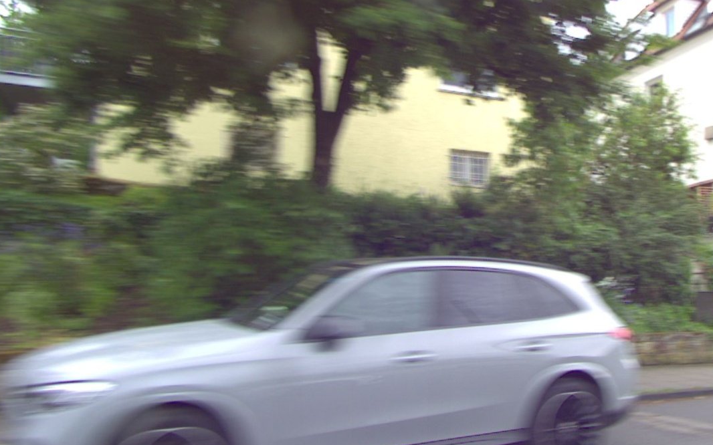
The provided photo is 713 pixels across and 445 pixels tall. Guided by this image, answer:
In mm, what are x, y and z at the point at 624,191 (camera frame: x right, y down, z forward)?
(6050, -716, 14269)

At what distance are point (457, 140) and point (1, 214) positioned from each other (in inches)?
411

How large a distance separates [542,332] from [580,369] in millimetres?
627

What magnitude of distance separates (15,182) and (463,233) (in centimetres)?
688

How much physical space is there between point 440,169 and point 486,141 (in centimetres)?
159

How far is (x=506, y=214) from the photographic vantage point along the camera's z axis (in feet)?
41.7

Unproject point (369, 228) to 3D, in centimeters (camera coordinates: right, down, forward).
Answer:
(25, 11, 1158)

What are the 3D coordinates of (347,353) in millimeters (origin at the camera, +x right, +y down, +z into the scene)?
(-50, 818, 4287)

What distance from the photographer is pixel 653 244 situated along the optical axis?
1197cm

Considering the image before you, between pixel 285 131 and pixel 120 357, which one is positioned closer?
pixel 120 357

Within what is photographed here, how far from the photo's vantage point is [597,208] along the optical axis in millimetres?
13906

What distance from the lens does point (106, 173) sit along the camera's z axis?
487 inches

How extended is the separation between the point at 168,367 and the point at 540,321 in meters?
2.64

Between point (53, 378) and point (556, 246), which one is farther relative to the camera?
point (556, 246)

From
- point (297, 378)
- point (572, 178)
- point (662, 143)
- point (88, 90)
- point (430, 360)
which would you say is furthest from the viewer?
point (662, 143)

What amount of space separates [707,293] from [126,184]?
10372mm

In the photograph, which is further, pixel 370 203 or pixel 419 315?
pixel 370 203

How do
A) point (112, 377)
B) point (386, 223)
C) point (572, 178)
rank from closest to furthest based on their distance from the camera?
point (112, 377) → point (386, 223) → point (572, 178)

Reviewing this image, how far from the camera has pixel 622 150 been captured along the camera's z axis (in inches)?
598

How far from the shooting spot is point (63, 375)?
3899 mm

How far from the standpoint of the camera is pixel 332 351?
4.26 meters

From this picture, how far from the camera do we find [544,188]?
11.7 m

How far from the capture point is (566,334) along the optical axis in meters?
4.86
